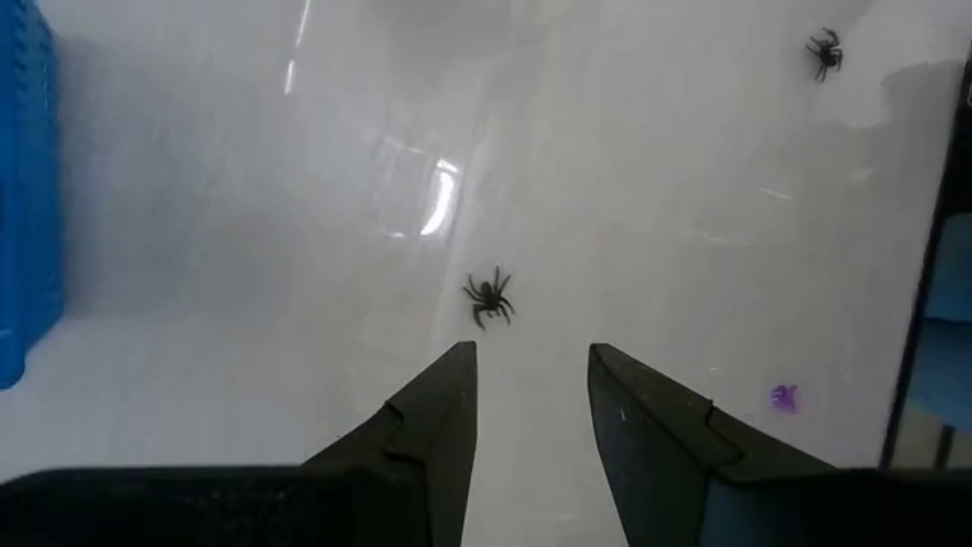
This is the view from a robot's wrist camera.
Q1. Figure out the three-component gripper-frame offset to the tiny purple trinket. Report lengths in centimeters.
A1. 19.9 cm to the right, 14.0 cm down, 20.4 cm forward

Q2. The blue basket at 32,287, relative to the gripper: left side or right side?
A2. left

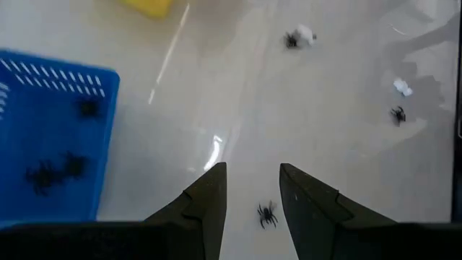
Q3. Figure out the three-component gripper-frame offset to the black spider at 44,177. Report lengths in centimeters.
A3. 19.5 cm to the left, 6.3 cm down, 10.0 cm forward

Q4. The blue basket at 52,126, relative to the gripper: left side or right side?
A4. left

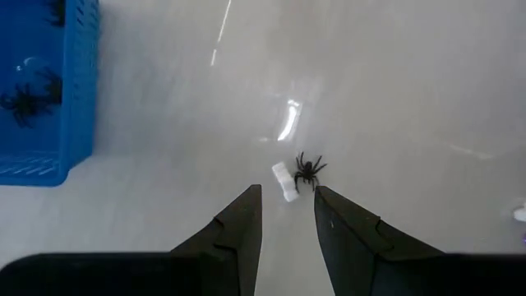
Q5. Figure out the three-component gripper-frame offset to the blue basket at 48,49. Report lengths in centimeters.
A5. 17.6 cm to the left, 5.9 cm up, 11.8 cm forward

Q6. The black spider at 57,11, relative to the gripper: left side or right side?
A6. left

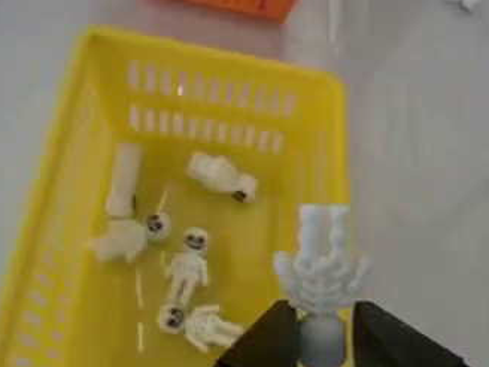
Q7. Figure out the three-component gripper-frame offset to the yellow basket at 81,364. Report lengths in centimeters.
A7. 9.1 cm to the left, 5.8 cm down, 6.6 cm forward

Q8. The white skeleton at 187,272, relative to the gripper: left side or right side?
A8. left

